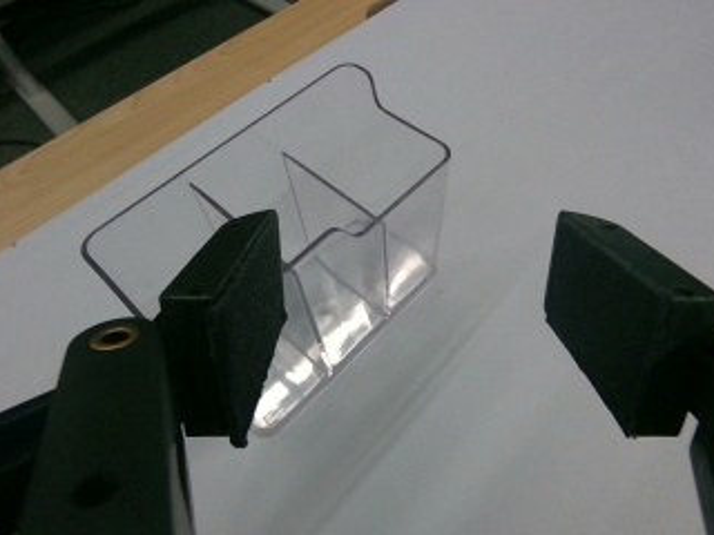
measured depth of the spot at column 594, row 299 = 0.089 meters
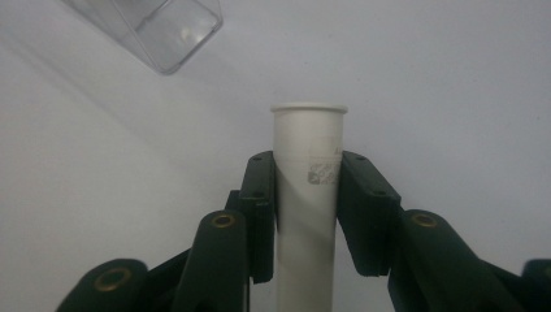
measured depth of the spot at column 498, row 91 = 0.195 meters
